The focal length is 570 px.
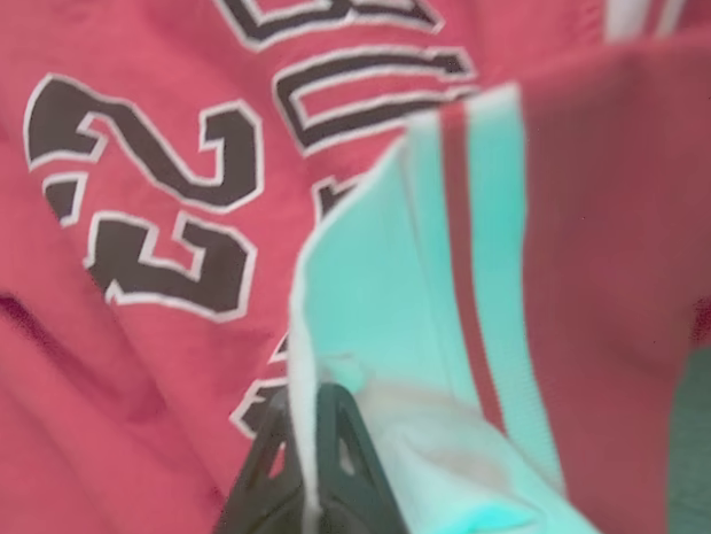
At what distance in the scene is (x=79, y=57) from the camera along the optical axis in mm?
209

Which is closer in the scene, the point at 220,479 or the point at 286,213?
the point at 220,479

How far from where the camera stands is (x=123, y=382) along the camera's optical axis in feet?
0.497

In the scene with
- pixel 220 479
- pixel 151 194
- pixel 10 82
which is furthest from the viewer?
pixel 10 82

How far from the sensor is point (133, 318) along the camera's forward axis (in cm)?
14.4

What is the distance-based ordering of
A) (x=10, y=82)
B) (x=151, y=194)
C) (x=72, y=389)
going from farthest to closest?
1. (x=10, y=82)
2. (x=151, y=194)
3. (x=72, y=389)

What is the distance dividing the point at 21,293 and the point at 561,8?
0.545 feet

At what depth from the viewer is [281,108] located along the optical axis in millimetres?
173

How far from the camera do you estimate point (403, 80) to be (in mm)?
163

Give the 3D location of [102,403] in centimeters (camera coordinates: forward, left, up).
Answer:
(15.2, 7.2, -3.8)

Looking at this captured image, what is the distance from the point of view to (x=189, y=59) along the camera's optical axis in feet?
0.678

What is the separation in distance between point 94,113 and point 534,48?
136 mm

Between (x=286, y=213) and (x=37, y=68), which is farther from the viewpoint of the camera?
(x=37, y=68)

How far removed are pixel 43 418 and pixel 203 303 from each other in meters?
0.057

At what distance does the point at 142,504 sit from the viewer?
0.131 meters

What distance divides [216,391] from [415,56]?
0.346ft

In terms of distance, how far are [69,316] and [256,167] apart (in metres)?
0.073

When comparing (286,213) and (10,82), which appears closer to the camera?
(286,213)

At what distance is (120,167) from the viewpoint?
17.6 centimetres

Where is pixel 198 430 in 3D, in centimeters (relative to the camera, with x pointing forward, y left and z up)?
(13.2, 3.9, -4.0)

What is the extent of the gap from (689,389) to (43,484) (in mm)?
177

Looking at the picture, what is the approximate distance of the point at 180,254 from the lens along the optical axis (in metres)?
0.161

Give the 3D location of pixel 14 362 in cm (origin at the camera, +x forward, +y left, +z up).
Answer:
(15.8, 10.2, -2.8)
